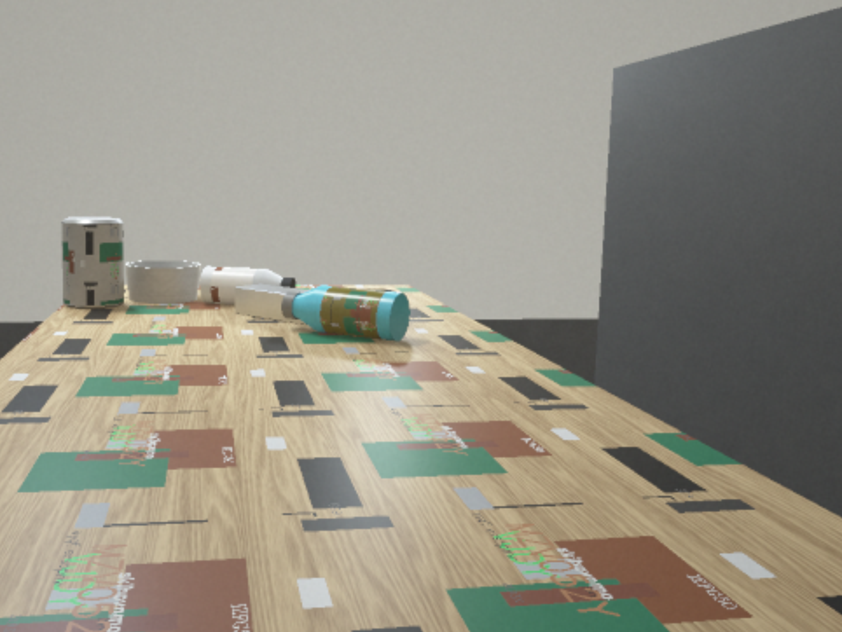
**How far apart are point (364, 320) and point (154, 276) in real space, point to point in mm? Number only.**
349

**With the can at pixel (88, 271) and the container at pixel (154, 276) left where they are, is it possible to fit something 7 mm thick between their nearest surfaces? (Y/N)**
Y.

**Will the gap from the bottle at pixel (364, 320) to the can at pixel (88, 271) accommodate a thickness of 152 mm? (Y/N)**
Y.

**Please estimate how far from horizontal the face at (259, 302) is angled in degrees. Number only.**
90

